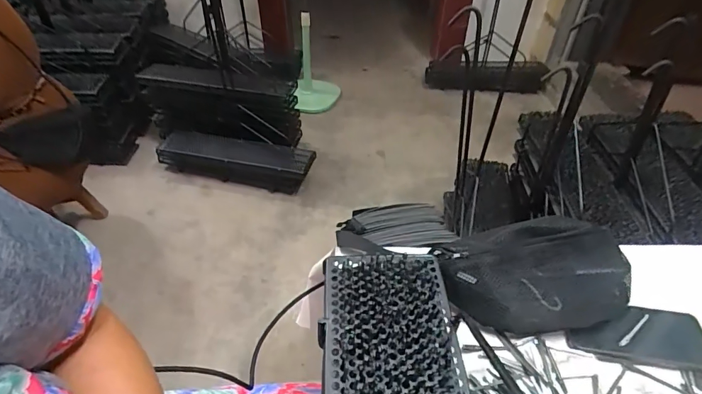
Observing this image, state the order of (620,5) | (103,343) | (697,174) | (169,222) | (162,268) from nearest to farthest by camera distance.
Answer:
(103,343) → (620,5) → (697,174) → (162,268) → (169,222)

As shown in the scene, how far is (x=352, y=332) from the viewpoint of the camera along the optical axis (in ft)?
1.487

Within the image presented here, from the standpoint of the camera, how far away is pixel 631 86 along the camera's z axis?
2060 millimetres

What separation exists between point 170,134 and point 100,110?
0.285 metres

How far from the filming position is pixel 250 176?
62.58 inches

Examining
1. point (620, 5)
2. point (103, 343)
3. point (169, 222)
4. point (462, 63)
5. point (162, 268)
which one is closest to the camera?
point (103, 343)

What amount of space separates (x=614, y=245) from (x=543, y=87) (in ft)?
6.938

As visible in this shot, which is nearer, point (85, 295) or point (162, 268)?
point (85, 295)

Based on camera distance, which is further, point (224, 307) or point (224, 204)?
point (224, 204)

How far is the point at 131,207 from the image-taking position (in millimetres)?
1558

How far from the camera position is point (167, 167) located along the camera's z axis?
5.518 ft

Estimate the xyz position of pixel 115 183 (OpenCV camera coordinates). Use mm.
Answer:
(-936, -55, 1635)

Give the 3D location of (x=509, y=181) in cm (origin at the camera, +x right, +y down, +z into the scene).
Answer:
(52.6, -5.3, 136.6)

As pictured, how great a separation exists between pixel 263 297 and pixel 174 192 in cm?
61.6

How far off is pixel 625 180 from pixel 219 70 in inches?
54.30

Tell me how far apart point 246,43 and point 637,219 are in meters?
1.787

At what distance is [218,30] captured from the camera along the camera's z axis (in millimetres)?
1469

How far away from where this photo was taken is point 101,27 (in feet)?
5.393

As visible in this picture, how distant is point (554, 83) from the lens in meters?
2.497

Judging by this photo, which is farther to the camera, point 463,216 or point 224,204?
point 224,204

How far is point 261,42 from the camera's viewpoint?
2.047 metres

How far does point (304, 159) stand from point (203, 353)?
2.508 feet

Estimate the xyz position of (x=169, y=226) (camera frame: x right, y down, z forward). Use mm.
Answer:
(-656, 107, 1492)
